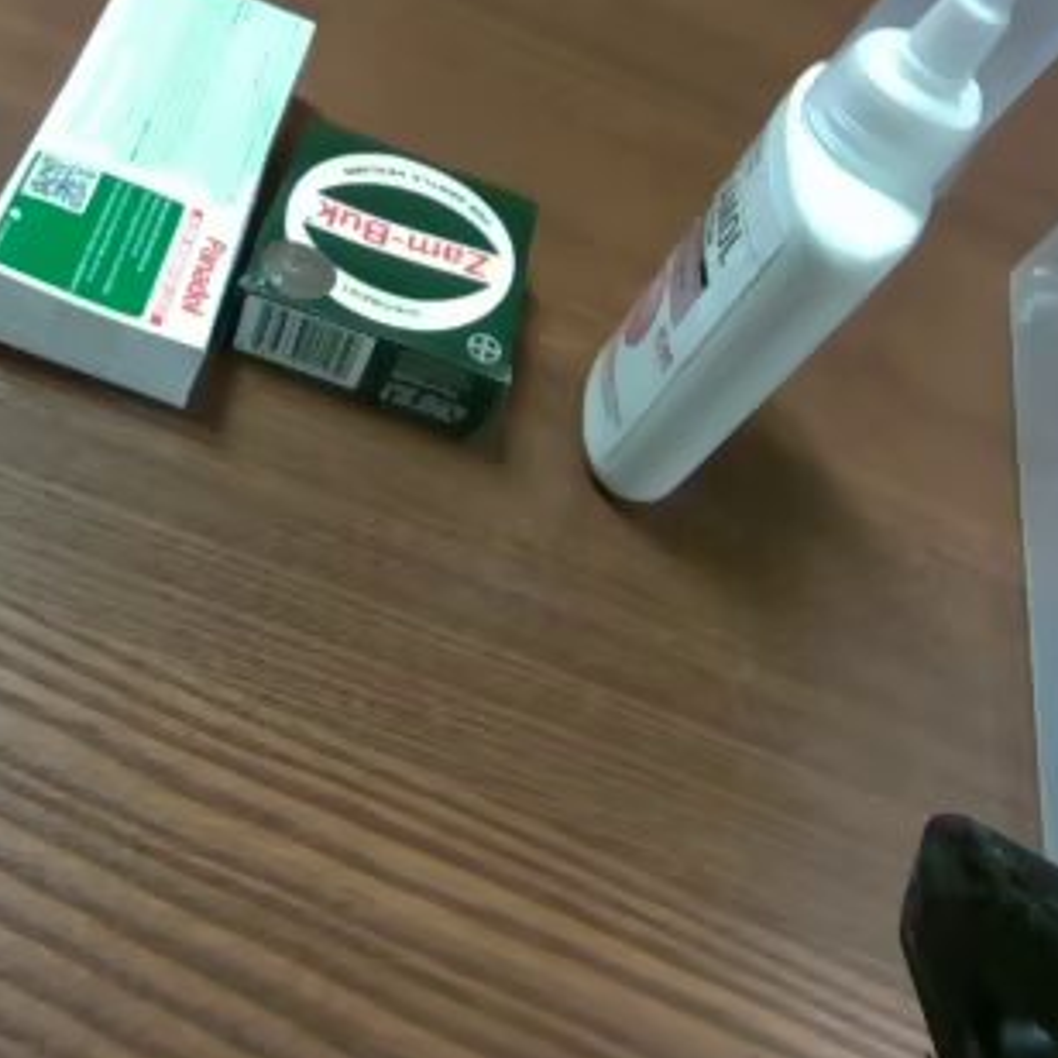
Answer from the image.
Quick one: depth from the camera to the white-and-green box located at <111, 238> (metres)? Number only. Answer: 0.236
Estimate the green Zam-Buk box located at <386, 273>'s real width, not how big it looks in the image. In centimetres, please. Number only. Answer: 6.4
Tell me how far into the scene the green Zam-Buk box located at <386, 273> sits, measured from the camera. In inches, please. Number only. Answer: 10.1
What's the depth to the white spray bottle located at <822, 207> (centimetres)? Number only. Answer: 20.0
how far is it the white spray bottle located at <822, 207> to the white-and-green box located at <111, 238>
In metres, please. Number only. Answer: 0.141
